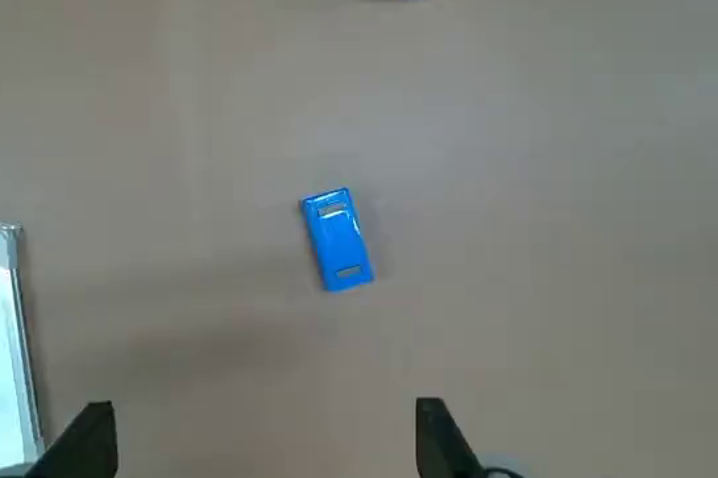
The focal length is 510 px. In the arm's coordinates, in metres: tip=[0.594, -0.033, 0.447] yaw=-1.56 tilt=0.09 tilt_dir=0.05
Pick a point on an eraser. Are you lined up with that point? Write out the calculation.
Eraser: pixel (337, 240)
Spot straight below the gripper: (293, 260)
Gap right in the picture ≈ 0.049 m
Gap up in the picture ≈ 0.024 m
Picture right, in the arm's axes = (cos(yaw), sin(yaw)) = (cos(-1.56), sin(-1.56)) = (0.011, -1.000)
Picture up, in the arm's axes = (-sin(yaw), cos(yaw)) = (1.000, 0.011)
Move = gap right * picture right + gap up * picture up = 0.049 * (0.011, -1.000) + 0.024 * (1.000, 0.011) = (0.025, -0.049) m
New position = tip + move = (0.594, -0.033) + (0.025, -0.049) = (0.619, -0.082) m
Distance to move = sqrt(0.025^2 + (-0.049)^2) = 0.055 m
Lined up (within 0.02 m)? 0.055 >= 0.02, so no
